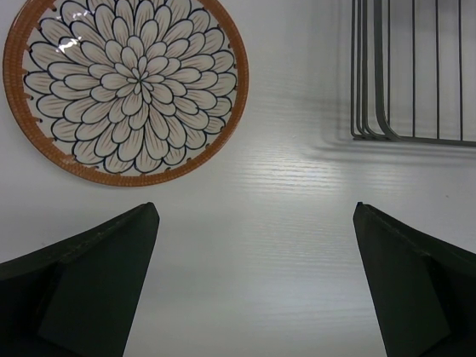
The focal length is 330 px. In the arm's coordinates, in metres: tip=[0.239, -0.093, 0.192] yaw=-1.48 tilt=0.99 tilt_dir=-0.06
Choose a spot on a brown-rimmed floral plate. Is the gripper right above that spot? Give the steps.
Brown-rimmed floral plate: pixel (125, 71)
Spot straight below the gripper: (220, 208)
Offset right in the image ≈ -0.093 m
Offset up in the image ≈ 0.131 m
Image right, in the arm's axes = (cos(yaw), sin(yaw)) = (cos(-1.48), sin(-1.48)) = (0.091, -0.996)
Image up, in the arm's axes = (-sin(yaw), cos(yaw)) = (0.996, 0.091)
Move = offset right × image right + offset up × image up = -0.093 × (0.091, -0.996) + 0.131 × (0.996, 0.091) = (0.122, 0.105) m
Goal = tip + move = (0.239, -0.093) + (0.122, 0.105) = (0.361, 0.012) m
Distance to move = √(0.122² + 0.105²) = 0.161 m
Lined up (within 0.02 m)? 0.161 ≥ 0.02, so no
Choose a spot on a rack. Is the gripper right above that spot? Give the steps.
Rack: pixel (436, 59)
Spot straight below the gripper: (220, 208)
Offset right in the image ≈ 0.251 m
Offset up in the image ≈ 0.173 m
Image right, in the arm's axes = (cos(yaw), sin(yaw)) = (cos(-1.48), sin(-1.48)) = (0.091, -0.996)
Image up, in the arm's axes = (-sin(yaw), cos(yaw)) = (0.996, 0.091)
Move = offset right × image right + offset up × image up = 0.251 × (0.091, -0.996) + 0.173 × (0.996, 0.091) = (0.195, -0.234) m
Goal = tip + move = (0.239, -0.093) + (0.195, -0.234) = (0.434, -0.327) m
Distance to move = √(0.195² + (-0.234)²) = 0.305 m
Lined up (within 0.02 m)? 0.305 ≥ 0.02, so no
